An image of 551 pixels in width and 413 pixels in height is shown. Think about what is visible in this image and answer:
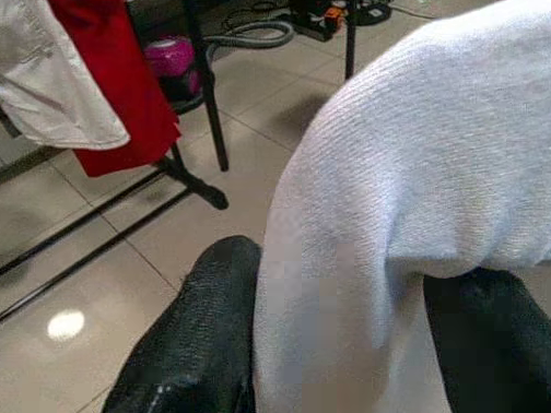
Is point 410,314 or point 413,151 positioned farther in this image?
point 410,314

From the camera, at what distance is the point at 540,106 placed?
6.3cm

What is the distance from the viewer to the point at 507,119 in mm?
61

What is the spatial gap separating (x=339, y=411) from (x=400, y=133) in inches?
2.46

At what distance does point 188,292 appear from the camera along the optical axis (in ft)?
0.236

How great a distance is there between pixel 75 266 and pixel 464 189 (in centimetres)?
109.3

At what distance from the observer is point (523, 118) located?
0.061m

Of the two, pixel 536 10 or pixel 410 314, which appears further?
pixel 410 314

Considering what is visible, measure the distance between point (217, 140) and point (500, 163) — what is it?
108.3cm

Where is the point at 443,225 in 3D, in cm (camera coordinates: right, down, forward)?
(2.6, 0.3, 6.8)

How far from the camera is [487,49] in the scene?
6.7cm

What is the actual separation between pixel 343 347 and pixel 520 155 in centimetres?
4.5

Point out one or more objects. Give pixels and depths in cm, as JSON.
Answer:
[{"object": "white cloth", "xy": [466, 150], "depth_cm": 6.4}]

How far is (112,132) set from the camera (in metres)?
0.865

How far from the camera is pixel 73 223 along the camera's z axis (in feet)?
3.685

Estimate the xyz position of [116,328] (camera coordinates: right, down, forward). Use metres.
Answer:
(-0.330, 0.254, 0.934)

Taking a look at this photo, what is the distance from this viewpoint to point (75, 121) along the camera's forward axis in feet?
2.859
